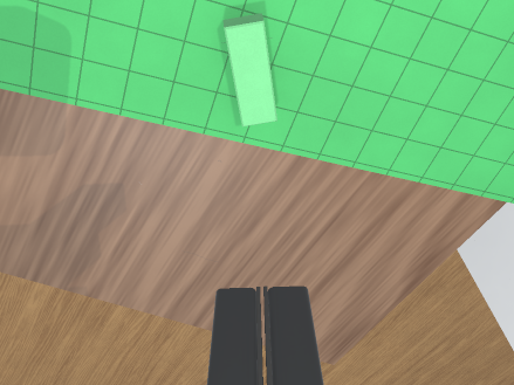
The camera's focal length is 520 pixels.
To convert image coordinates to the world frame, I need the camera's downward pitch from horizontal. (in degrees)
about 50 degrees

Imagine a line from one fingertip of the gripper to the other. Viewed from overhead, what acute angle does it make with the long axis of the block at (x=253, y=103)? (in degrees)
about 84 degrees

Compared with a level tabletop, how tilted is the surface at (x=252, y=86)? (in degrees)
about 0 degrees

